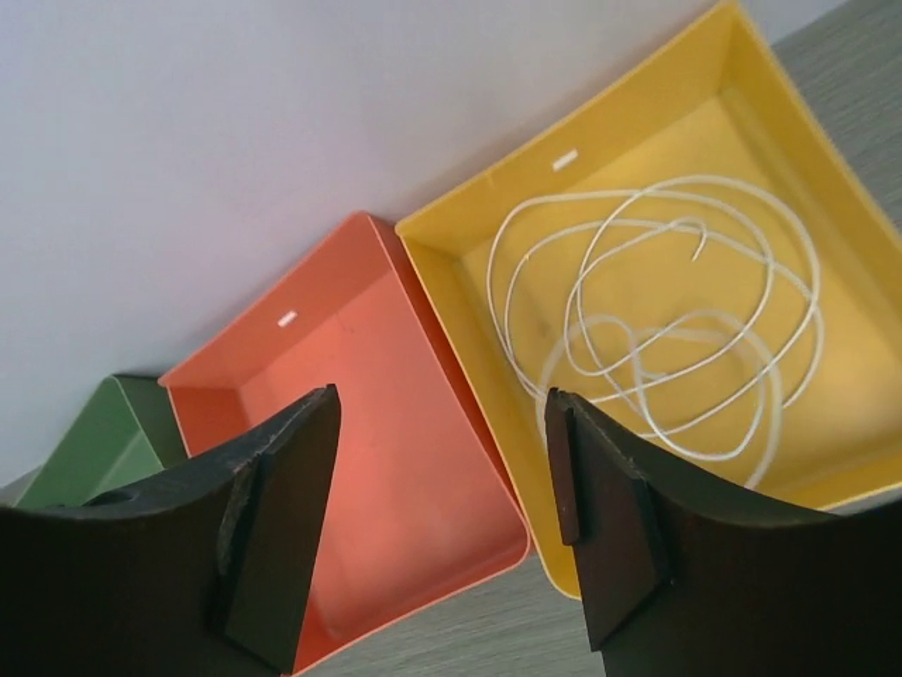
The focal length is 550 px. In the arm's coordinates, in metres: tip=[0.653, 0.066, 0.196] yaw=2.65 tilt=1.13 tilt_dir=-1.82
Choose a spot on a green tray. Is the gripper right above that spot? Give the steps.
Green tray: at (123, 437)
Going straight down, the gripper lands at: (589, 426)
Offset right in the picture: about -0.374 m
Offset up in the picture: about -0.006 m
Picture right, in the arm's axes = (cos(yaw), sin(yaw)) = (cos(2.65), sin(2.65)) = (-0.882, 0.472)
Picture up, in the arm's axes = (-sin(yaw), cos(yaw)) = (-0.472, -0.882)
Move = offset right * picture right + offset up * picture up = -0.374 * (-0.882, 0.472) + (-0.006) * (-0.472, -0.882) = (0.333, -0.171) m
Goal = tip + move = (0.653, 0.066) + (0.333, -0.171) = (0.986, -0.105) m
Distance to move = sqrt(0.333^2 + (-0.171)^2) = 0.374 m
Lined up (within 0.02 m)? 0.374 >= 0.02, so no
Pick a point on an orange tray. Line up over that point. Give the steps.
Orange tray: at (424, 522)
Going straight down, the gripper lands at: (589, 426)
Offset right in the picture: about -0.102 m
Offset up in the picture: about -0.056 m
Picture right, in the arm's axes = (cos(yaw), sin(yaw)) = (cos(2.65), sin(2.65)) = (-0.882, 0.472)
Picture up, in the arm's axes = (-sin(yaw), cos(yaw)) = (-0.472, -0.882)
Move = offset right * picture right + offset up * picture up = -0.102 * (-0.882, 0.472) + (-0.056) * (-0.472, -0.882) = (0.116, 0.001) m
Goal = tip + move = (0.653, 0.066) + (0.116, 0.001) = (0.769, 0.067) m
Distance to move = sqrt(0.116^2 + 0.001^2) = 0.116 m
Lined up before the move (within 0.02 m)? 0.116 >= 0.02, so no
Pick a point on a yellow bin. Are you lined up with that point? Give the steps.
Yellow bin: at (712, 106)
Going straight down, the gripper lands at: (589, 426)
Offset right in the picture: about 0.072 m
Offset up in the picture: about 0.160 m
Picture right, in the arm's axes = (cos(yaw), sin(yaw)) = (cos(2.65), sin(2.65)) = (-0.882, 0.472)
Picture up, in the arm's axes = (-sin(yaw), cos(yaw)) = (-0.472, -0.882)
Move = offset right * picture right + offset up * picture up = 0.072 * (-0.882, 0.472) + 0.160 * (-0.472, -0.882) = (-0.139, -0.107) m
Goal = tip + move = (0.653, 0.066) + (-0.139, -0.107) = (0.514, -0.041) m
Distance to move = sqrt((-0.139)^2 + (-0.107)^2) = 0.175 m
Lined up (within 0.02 m)? 0.175 >= 0.02, so no
